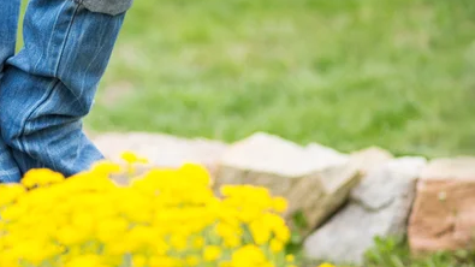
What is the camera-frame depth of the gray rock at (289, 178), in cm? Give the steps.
Opposite edges: (231, 144), (344, 203)
True span parallel to the image plane: about 34.8 cm
Span in pixels = sqrt((344 - 231)^2 + (203 - 144)^2) = 127 px
Focal length: about 2100 px
Distance = focal length * true span / span in pixels = 2100 * 34.8 / 127 = 575.4 cm
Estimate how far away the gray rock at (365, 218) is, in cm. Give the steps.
Opposite edges: (423, 158), (332, 263)
True span parallel to the image plane: about 37.9 cm
Span in pixels = sqrt((423 - 332)^2 + (263 - 158)^2) = 139 px
Distance = focal length * true span / span in pixels = 2100 * 37.9 / 139 = 572.6 cm
